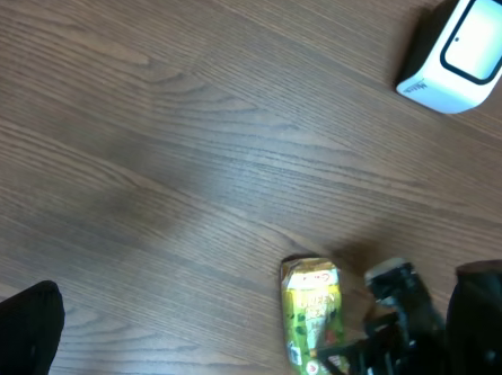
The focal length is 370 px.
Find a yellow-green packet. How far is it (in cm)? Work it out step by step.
Position in the image: (308, 274)
Endpoints: (283, 318), (341, 314)
Apparent size = √((341 - 283)² + (318 - 314)²) = 58 px
Actual size ≈ 6.5 cm
Distance = focal length · actual size / apparent size = 370 · 6.5 / 58 = 41.5 cm
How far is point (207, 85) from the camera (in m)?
0.415
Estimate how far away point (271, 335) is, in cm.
43.8
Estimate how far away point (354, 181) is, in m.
0.452
